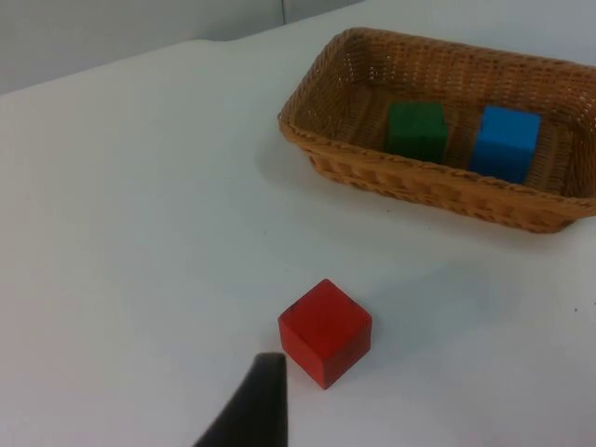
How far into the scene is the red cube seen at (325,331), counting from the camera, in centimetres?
About 40 cm.

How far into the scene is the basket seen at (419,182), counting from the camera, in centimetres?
About 50 cm.

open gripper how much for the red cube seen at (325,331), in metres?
0.06 m wide.

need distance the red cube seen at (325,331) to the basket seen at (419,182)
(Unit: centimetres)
It comes to 17 cm.

